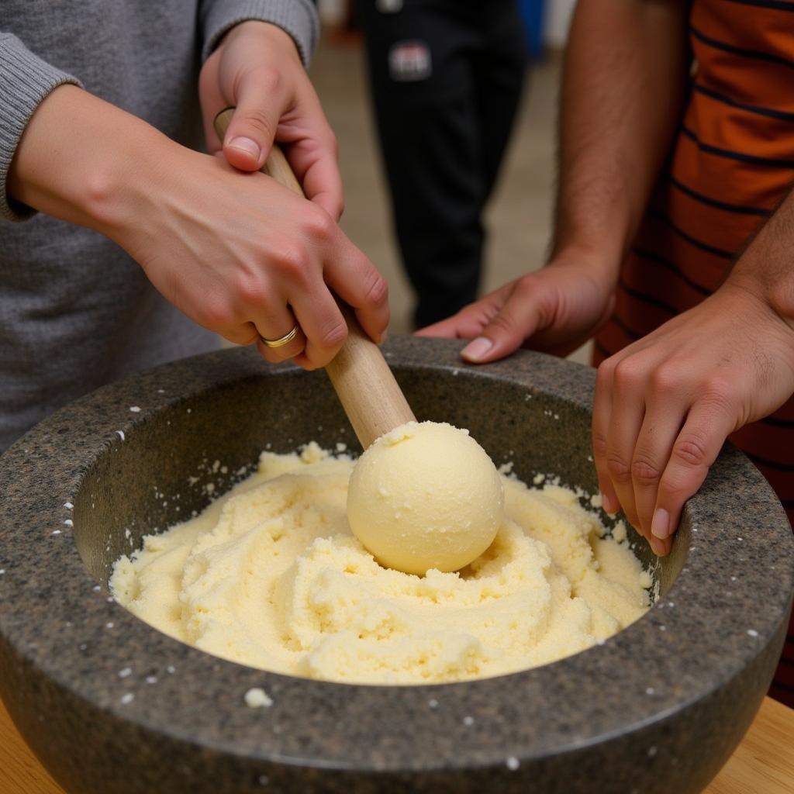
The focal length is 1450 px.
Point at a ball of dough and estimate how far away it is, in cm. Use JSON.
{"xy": [425, 498], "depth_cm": 78.2}
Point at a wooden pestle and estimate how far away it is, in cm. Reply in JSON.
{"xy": [356, 353], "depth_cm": 84.2}
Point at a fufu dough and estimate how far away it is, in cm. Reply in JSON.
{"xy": [364, 606], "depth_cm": 72.8}
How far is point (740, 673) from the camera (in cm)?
64.4
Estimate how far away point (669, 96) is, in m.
1.07
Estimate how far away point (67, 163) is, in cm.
77.7
